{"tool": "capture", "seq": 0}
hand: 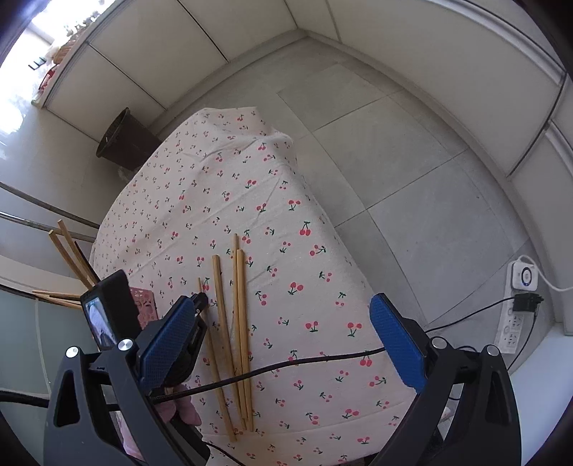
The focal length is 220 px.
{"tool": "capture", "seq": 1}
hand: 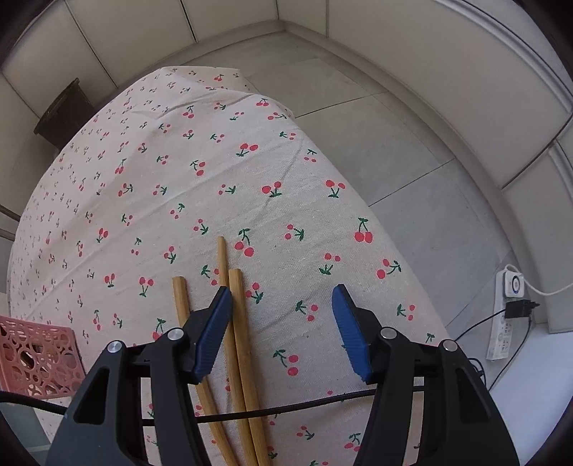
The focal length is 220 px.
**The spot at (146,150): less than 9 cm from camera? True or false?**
false

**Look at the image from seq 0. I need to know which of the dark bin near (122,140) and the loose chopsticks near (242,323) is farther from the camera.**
dark bin

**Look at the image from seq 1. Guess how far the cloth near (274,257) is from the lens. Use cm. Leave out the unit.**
13.3

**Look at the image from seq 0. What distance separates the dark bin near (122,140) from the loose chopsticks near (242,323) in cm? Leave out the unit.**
92.2

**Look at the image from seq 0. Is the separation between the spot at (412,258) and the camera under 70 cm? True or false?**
true

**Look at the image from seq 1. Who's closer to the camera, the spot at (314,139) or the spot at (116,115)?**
spot at (116,115)

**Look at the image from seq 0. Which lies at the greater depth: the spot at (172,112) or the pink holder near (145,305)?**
spot at (172,112)

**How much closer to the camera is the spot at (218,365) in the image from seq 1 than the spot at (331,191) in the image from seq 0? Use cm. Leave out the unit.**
42.0

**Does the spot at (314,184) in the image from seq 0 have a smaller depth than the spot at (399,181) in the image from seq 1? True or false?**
false

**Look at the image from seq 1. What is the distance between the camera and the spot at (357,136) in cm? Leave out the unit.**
47.7

